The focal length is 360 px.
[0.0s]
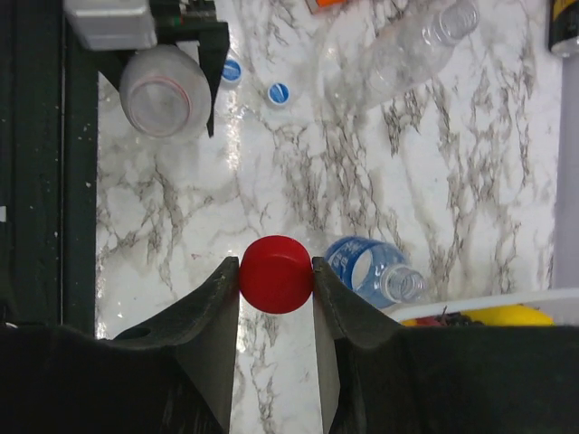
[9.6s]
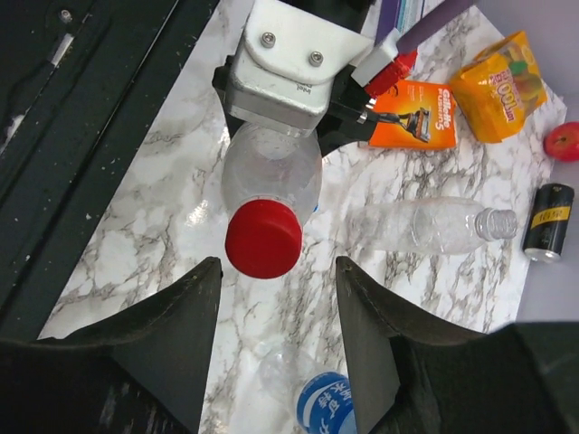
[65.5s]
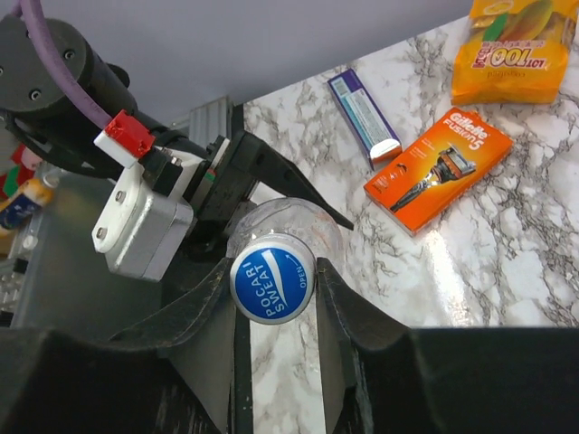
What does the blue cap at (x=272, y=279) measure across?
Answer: 0.029 m
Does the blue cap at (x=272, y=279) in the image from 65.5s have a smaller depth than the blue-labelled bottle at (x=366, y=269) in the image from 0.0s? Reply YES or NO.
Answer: YES
